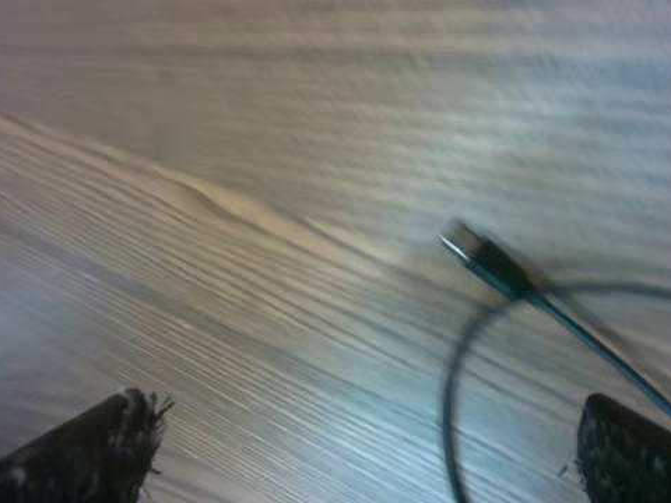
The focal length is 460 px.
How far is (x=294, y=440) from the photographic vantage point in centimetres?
25.0

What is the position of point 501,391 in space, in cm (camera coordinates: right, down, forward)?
(7.6, 6.4, 20.1)

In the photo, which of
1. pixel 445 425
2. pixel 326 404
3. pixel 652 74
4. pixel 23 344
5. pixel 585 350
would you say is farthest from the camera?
pixel 23 344

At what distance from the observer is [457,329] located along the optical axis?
0.21 metres

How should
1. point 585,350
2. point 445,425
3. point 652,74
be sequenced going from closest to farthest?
point 652,74 → point 585,350 → point 445,425

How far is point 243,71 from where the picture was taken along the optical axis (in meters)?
0.24

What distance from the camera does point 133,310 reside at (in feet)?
0.94

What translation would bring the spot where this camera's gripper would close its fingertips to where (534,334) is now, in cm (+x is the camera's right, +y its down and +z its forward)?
(8.0, 0.2, 9.7)

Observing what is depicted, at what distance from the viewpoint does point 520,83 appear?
0.603 ft

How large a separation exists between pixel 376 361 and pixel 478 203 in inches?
3.60

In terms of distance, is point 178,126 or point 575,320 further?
point 178,126

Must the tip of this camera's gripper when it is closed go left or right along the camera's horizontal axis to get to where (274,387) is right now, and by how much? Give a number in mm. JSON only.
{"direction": "left", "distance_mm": 40}

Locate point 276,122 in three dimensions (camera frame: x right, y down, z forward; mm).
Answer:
(-30, -66, 233)

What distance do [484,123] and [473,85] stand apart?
0.056ft

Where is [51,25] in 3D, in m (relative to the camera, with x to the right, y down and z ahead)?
(-0.173, -0.138, 0.289)

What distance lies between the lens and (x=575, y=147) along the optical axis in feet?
0.58

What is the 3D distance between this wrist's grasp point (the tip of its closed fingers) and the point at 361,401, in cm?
14.2

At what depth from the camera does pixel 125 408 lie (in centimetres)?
8.4

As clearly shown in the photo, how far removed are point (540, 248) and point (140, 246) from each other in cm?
22.3

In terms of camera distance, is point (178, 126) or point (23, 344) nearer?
point (178, 126)

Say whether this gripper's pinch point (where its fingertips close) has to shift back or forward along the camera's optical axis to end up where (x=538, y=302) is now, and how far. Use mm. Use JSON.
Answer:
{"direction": "forward", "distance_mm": 94}

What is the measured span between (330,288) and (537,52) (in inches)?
5.58

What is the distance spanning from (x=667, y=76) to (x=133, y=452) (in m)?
0.21

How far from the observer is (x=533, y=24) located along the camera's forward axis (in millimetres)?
179

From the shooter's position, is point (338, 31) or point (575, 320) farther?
point (338, 31)

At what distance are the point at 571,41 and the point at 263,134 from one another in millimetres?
148

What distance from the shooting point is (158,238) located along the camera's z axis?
27.3 cm
